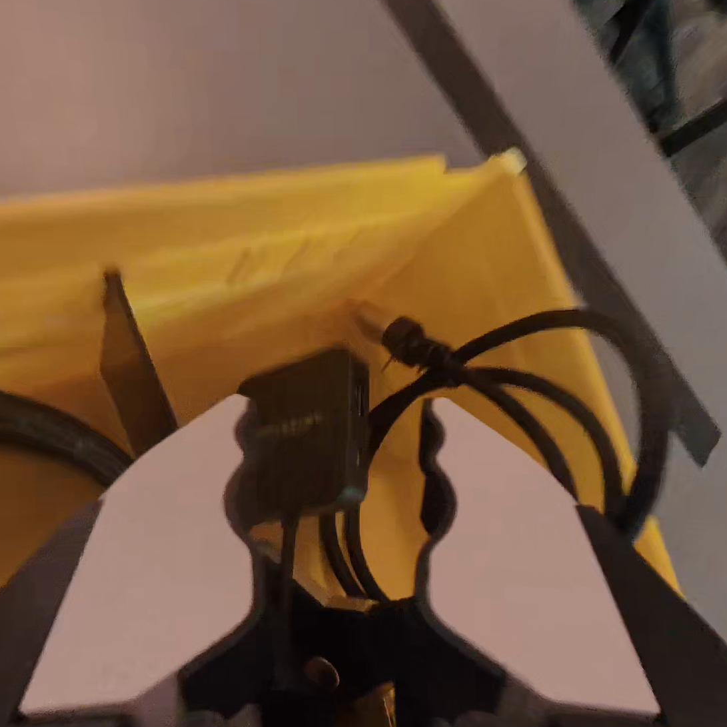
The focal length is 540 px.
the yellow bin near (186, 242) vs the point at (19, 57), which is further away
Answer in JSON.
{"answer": "point at (19, 57)"}
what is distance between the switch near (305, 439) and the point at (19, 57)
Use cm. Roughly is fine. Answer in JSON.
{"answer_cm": 21}
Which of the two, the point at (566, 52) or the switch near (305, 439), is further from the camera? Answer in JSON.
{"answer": "point at (566, 52)"}
